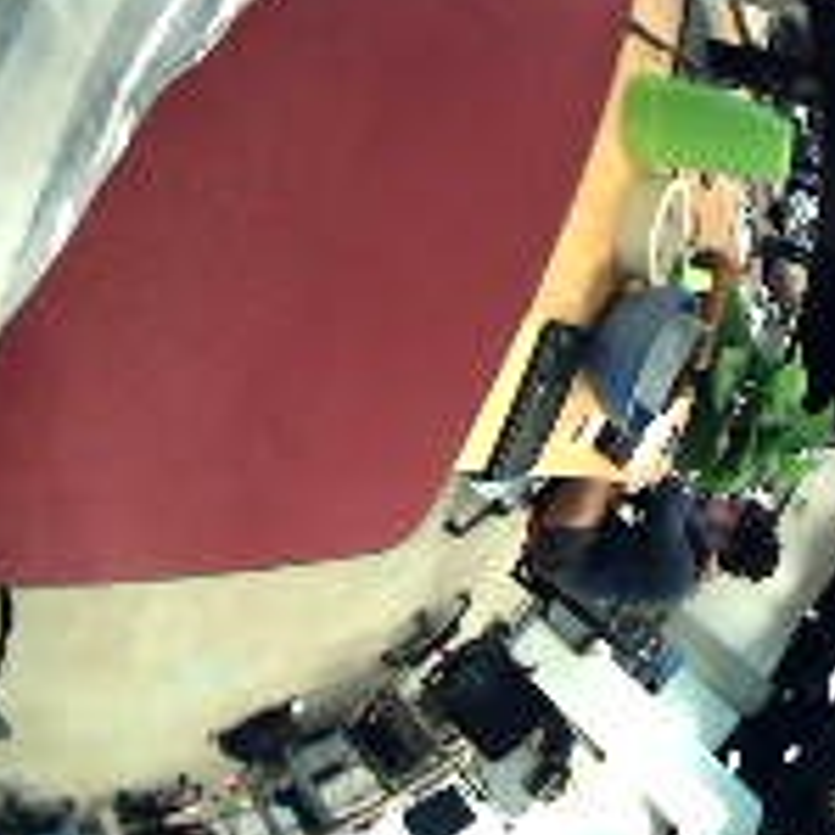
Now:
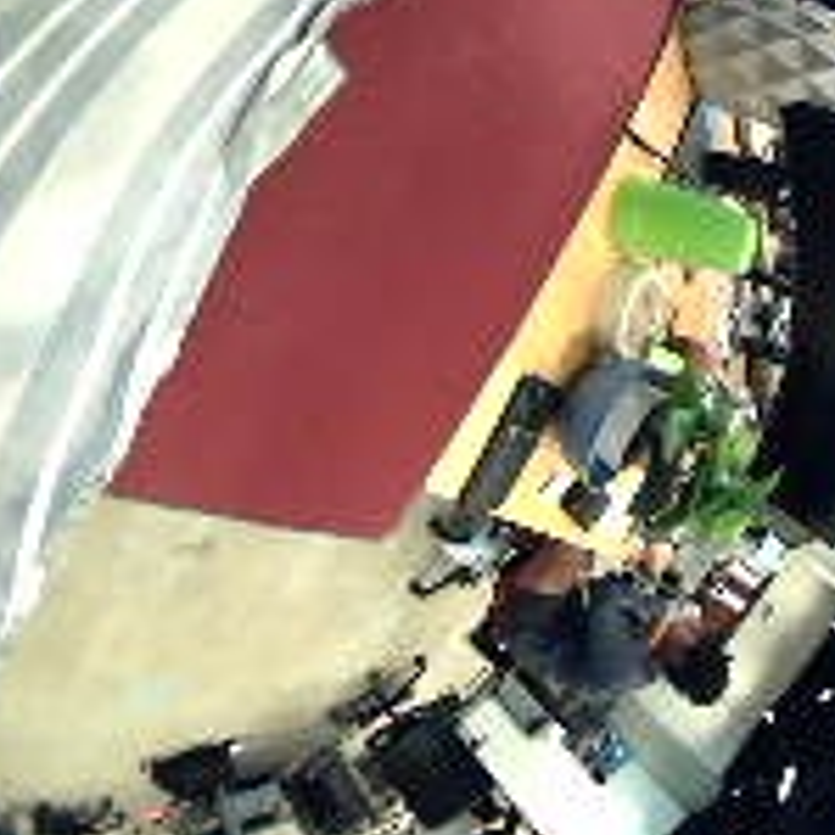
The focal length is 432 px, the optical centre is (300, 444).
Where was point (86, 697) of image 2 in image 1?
[143, 688]
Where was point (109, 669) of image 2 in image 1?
[159, 658]
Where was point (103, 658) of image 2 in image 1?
[151, 649]
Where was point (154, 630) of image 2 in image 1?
[196, 613]
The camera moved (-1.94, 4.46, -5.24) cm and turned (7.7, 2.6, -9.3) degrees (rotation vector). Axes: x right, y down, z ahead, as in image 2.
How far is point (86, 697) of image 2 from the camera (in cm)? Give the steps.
In image 1: (143, 688)
Lens distortion: too large to triangulate
Estimated depth: about 106.4 cm
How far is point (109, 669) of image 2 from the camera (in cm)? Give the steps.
In image 1: (159, 658)
Lens distortion: too large to triangulate
Estimated depth: about 106.9 cm
